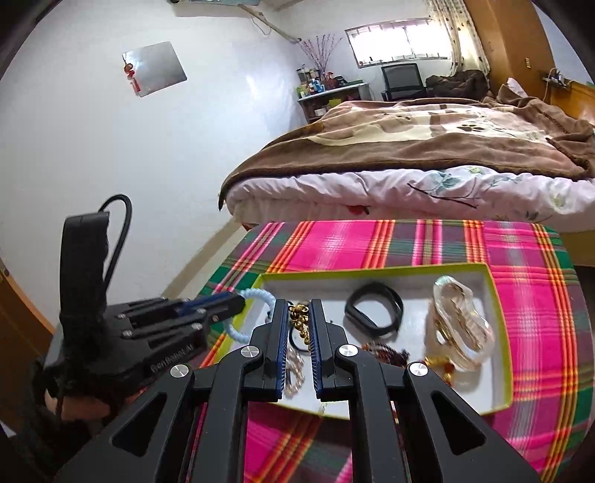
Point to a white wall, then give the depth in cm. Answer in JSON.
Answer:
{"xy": [112, 149], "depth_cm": 86.2}

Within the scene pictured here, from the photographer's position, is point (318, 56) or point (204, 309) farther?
point (318, 56)

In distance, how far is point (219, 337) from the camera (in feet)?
0.917

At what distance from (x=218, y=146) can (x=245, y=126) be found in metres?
0.344

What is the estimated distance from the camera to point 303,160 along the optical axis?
78.9cm

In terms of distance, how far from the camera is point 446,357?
15.3 cm

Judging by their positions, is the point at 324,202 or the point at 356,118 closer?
the point at 324,202

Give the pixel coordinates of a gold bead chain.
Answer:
(299, 320)

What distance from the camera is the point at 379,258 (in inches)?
11.52

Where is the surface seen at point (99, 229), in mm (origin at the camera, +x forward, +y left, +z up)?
(88, 104, 11)

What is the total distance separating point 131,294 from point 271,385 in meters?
1.386

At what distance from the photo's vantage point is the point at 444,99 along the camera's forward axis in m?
1.169

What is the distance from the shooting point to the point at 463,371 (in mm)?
142

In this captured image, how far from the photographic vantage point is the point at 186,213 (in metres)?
1.349

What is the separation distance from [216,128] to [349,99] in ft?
5.041

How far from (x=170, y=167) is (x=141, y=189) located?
0.787 feet

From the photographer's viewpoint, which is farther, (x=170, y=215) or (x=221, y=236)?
(x=221, y=236)

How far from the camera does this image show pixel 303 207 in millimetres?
723

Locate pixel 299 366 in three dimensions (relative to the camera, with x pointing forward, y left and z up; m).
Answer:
(0.211, -0.003, -0.118)

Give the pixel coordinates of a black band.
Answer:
(374, 310)
